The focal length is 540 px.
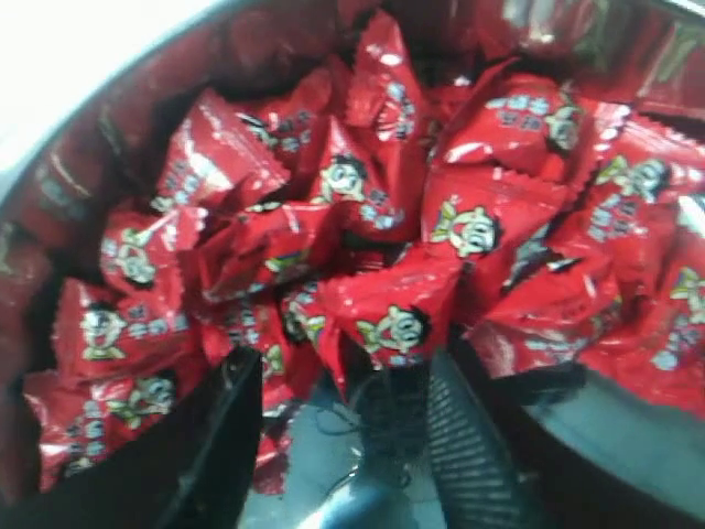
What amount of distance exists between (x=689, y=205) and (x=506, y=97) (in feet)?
0.15

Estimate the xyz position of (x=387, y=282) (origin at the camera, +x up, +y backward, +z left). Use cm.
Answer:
(-1.0, -12.4, -0.8)

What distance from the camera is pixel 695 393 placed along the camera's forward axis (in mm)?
120

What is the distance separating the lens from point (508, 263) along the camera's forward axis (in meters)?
0.13

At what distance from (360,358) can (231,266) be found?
1.69 inches

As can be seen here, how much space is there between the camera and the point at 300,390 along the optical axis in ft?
0.45

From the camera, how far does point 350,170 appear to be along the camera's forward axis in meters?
0.13

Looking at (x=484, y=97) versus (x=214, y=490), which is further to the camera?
(x=484, y=97)

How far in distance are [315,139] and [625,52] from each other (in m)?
0.07

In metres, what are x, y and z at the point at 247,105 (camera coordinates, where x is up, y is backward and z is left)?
(0.033, -0.132, 0.025)

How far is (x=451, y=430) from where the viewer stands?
0.330 feet

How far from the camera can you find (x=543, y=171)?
0.13 m

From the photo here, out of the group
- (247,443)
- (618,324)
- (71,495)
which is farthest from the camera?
(618,324)

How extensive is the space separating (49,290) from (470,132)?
11.5cm

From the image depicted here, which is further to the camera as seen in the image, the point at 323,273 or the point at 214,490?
the point at 323,273

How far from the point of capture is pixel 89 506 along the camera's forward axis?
0.201 ft

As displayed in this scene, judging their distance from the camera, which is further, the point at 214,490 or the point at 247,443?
the point at 247,443

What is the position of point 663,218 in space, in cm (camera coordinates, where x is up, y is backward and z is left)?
(0.5, -12.2, -6.9)

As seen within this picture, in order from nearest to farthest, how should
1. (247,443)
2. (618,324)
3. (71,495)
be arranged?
(71,495)
(247,443)
(618,324)

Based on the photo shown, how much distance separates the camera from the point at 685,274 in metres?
0.12

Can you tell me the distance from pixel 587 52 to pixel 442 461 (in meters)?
0.10

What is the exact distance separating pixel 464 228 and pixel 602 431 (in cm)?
6.6

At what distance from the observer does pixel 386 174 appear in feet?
0.41
